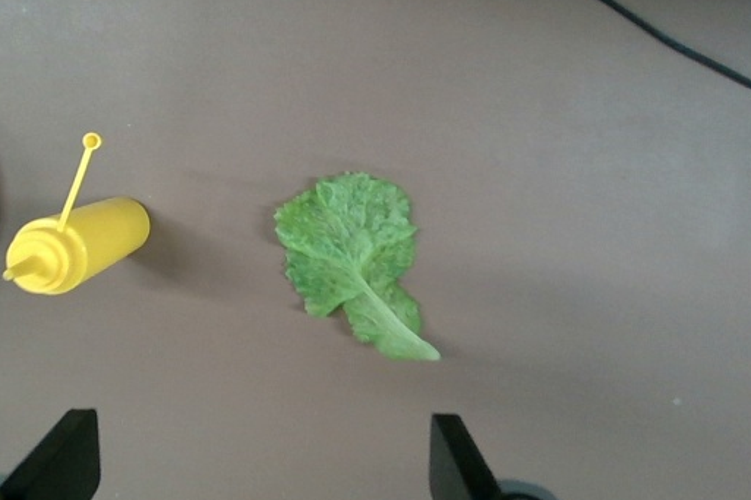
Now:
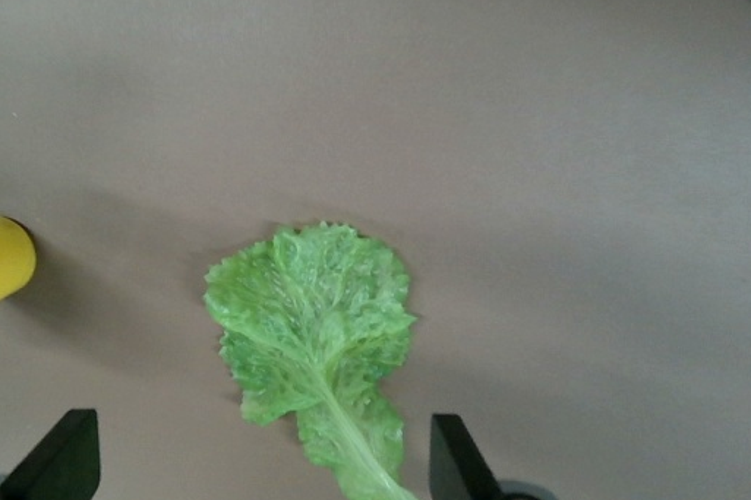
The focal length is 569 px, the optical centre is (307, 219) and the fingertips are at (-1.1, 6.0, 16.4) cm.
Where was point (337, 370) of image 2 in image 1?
[369, 271]
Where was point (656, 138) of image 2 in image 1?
[554, 91]
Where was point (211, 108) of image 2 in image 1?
[263, 106]
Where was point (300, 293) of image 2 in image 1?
[338, 220]
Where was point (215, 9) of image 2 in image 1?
[260, 41]
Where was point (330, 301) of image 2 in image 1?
[358, 224]
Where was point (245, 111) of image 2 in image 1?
[286, 105]
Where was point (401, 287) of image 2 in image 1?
[405, 207]
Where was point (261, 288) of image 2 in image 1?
[310, 222]
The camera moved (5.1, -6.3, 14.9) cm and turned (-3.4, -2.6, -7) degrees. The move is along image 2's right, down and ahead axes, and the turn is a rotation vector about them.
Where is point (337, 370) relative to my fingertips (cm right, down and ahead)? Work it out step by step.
Match in image 1: (369, 271)
Lens distortion: small
Without the rotation = (369, 271) rotated by (3.4, 2.6, 7) degrees = (390, 246)
Disparity in y = 246 − 370 = -124 px
Pixels from centre = 246 − 219 = 27 px
Depth = (focal length × move down − pixels from centre × move ahead) / disparity = (569 × (-6.3) − 27 × 14.9) / (-124) = (-3584.7 − 402.3) / (-124) = -3987 / (-124) = 32.2 cm
Right of the camera = (x − centre x) × depth / focal length = (337 − 307) × 32.2 / 569 = 1.7 cm
Down from the camera = (y − centre y) × depth / focal length = (370 − 219) × 32.2 / 569 = 8.5 cm
Offset = (right, down, depth) − fingertips = (1.7, 8.5, 32.2) − (-1.1, 6.0, 16.4) = (2.8, 2.5, 15.8) cm
Between the fingers? no
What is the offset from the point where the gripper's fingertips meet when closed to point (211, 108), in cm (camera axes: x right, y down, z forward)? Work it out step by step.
Match in image 1: (263, 106)
Lens distortion: small
Without the rotation = (263, 106) rotated by (3.4, 2.6, 7) degrees = (305, 68)
Disparity in x = 305 − 211 = 94 px
Pixels from centre = 305 − 307 = -2 px
Depth = (focal length × move right − pixels from centre × move ahead) / disparity = (569 × 5.1 − (-2) × 14.9) / 94 = (2901.9 − (-29.8)) / 94 = 2931.7 / 94 = 31.2 cm
Right of the camera = (x − centre x) × depth / focal length = (211 − 307) × 31.2 / 569 = -5.3 cm
Down from the camera = (y − centre y) × depth / focal length = (108 − 219) × 31.2 / 569 = -6.1 cm
Offset = (right, down, depth) − fingertips = (-5.3, -6.1, 31.2) − (-1.1, 6.0, 16.4) = (-4.2, -12.1, 14.8) cm
Between the fingers? no
